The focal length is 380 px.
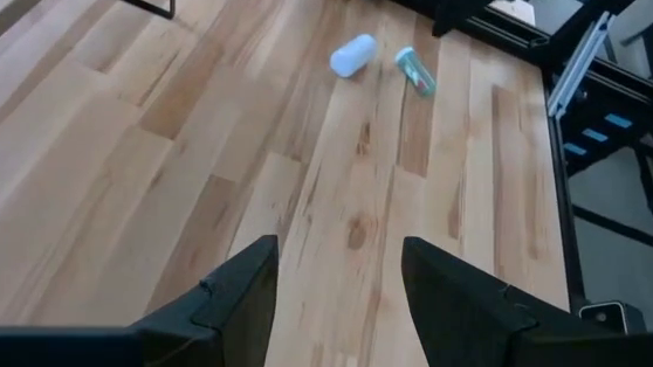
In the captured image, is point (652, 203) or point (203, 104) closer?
point (203, 104)

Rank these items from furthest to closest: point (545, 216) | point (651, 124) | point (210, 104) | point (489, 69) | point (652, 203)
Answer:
1. point (652, 203)
2. point (651, 124)
3. point (489, 69)
4. point (545, 216)
5. point (210, 104)

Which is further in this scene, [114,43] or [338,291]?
[114,43]

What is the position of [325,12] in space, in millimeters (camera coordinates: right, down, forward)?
(-2, -237, 527)

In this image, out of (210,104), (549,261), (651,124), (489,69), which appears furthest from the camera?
(651,124)

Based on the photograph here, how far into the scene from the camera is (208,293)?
6.8cm

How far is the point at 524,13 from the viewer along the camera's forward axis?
2.261ft

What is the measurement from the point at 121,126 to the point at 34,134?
0.07 metres

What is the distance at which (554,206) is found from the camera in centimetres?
48.2

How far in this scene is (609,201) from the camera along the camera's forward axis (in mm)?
1900

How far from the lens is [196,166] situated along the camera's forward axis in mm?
352

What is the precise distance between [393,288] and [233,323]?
0.32 metres

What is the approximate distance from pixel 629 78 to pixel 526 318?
2.589 ft

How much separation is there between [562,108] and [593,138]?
187 mm

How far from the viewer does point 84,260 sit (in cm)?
28.3

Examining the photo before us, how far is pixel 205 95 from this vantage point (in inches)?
15.58

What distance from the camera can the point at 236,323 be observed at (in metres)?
0.06

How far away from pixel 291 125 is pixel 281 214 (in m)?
0.11

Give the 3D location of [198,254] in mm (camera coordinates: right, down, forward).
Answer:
(-108, 60, 314)

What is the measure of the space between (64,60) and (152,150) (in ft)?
0.44

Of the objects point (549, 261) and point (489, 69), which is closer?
point (549, 261)

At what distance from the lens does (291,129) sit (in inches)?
16.11

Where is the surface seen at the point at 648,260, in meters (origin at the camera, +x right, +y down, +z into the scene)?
(1.483, 0.354, 1.782)
